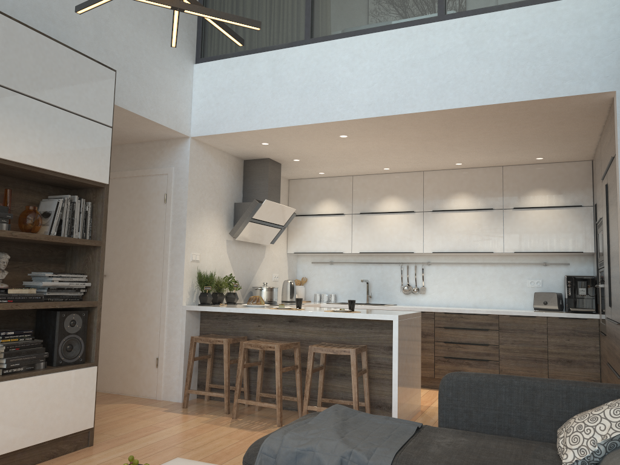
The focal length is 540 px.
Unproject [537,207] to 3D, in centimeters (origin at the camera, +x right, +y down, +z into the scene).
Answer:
(240, -26, 565)

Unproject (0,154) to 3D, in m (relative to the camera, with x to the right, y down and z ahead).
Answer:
(-1.66, -0.42, 2.88)

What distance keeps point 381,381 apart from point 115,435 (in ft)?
6.56

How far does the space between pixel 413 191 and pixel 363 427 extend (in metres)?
4.17

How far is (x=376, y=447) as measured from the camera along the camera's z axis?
212cm

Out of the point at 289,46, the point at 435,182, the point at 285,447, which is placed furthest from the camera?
the point at 435,182

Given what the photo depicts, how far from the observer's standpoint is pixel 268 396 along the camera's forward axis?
4.44m

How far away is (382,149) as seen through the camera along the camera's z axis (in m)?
5.27

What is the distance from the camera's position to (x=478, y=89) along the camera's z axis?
396 cm

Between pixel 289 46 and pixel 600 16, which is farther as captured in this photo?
pixel 289 46

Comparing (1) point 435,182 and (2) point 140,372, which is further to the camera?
(1) point 435,182

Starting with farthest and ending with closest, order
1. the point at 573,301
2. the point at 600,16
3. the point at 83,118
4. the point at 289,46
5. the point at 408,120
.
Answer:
the point at 573,301
the point at 289,46
the point at 408,120
the point at 600,16
the point at 83,118

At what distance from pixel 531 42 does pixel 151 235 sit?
359 centimetres

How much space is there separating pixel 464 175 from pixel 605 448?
431 centimetres

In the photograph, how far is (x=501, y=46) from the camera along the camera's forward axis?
392 cm

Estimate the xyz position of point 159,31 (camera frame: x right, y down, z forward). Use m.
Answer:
(-1.29, -1.73, 4.61)

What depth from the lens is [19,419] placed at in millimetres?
2948

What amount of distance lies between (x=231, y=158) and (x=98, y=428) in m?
2.89

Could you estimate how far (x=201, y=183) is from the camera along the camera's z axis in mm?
5134

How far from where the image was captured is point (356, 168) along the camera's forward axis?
6109mm

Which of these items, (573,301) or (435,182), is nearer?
(573,301)

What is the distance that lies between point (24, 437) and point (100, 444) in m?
0.60

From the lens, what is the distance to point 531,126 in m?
4.42
